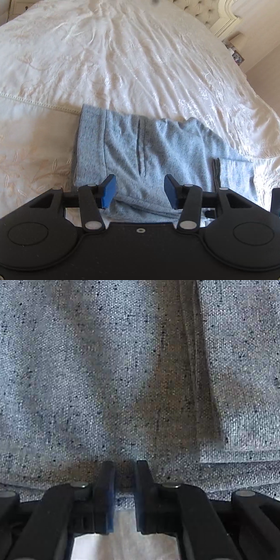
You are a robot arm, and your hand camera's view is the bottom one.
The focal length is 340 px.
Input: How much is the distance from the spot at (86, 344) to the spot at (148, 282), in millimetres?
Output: Just about 50 millimetres.
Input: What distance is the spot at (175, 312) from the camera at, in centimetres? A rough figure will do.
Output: It's 17 centimetres away.
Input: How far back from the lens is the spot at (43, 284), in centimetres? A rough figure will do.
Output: That's 18 centimetres.
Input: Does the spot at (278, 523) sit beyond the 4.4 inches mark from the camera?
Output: no
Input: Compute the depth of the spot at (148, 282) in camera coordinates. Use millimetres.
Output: I'd estimate 176 millimetres.
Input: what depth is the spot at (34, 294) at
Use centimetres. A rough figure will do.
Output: Roughly 18 centimetres.
